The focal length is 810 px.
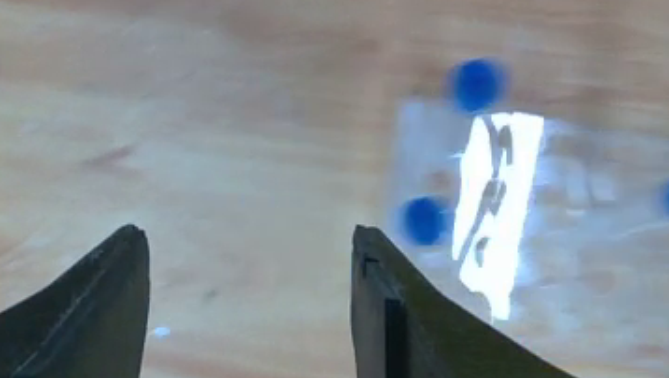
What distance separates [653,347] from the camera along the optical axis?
1.008ft

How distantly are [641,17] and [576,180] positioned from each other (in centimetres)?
6.2

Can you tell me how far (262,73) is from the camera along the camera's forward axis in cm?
30.2

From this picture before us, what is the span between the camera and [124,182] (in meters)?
0.312

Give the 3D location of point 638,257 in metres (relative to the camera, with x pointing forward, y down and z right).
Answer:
(0.302, 0.024, 0.110)

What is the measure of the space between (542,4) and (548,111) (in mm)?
38

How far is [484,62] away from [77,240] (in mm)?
184

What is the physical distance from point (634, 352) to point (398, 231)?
0.320ft

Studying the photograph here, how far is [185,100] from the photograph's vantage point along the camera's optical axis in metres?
0.305

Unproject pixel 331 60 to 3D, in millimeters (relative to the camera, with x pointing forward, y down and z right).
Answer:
(299, -48, -2)

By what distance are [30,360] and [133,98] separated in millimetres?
233

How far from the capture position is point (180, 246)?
0.315 metres

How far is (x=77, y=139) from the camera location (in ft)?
1.019

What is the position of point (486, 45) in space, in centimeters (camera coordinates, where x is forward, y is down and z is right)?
(29.4, -5.2, 5.5)

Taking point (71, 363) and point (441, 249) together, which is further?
point (441, 249)

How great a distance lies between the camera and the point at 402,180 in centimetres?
30.4

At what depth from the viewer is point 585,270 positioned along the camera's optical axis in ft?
0.998

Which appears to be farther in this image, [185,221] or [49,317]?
[185,221]

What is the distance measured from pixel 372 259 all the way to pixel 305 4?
186 millimetres

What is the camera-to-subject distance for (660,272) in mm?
302

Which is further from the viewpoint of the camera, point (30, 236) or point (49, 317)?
point (30, 236)
